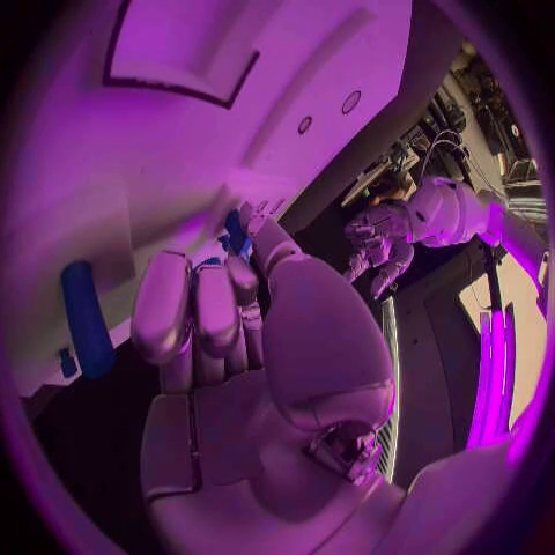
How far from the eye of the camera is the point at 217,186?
9.4 centimetres

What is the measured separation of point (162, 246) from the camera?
0.314 ft

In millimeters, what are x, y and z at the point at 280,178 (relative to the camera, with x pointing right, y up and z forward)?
(6, 78, 141)

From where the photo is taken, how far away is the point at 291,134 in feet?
0.306

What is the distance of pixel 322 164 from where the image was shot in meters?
0.181

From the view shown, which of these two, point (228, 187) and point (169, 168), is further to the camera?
point (228, 187)

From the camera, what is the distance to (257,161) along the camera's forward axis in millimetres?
97

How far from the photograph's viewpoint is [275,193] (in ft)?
0.528

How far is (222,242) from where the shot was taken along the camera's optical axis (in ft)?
0.549

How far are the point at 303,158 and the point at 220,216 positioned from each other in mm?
92

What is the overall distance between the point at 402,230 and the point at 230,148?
0.294 m

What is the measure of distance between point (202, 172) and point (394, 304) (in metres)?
2.953

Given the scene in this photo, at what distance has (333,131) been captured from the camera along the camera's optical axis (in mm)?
118

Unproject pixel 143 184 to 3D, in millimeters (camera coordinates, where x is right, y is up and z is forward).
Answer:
(-60, 35, 52)

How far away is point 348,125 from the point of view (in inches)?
4.83

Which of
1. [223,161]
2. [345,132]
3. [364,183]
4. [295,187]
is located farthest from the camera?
[364,183]

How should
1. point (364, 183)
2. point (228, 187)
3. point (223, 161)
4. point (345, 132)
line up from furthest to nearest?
1. point (364, 183)
2. point (345, 132)
3. point (228, 187)
4. point (223, 161)

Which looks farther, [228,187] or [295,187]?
[295,187]

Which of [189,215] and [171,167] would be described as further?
[189,215]

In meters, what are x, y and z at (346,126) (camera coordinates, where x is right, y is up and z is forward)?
(0.076, 0.126, 0.122)

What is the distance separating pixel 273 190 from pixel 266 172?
0.112ft

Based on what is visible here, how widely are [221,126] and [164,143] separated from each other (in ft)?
0.092
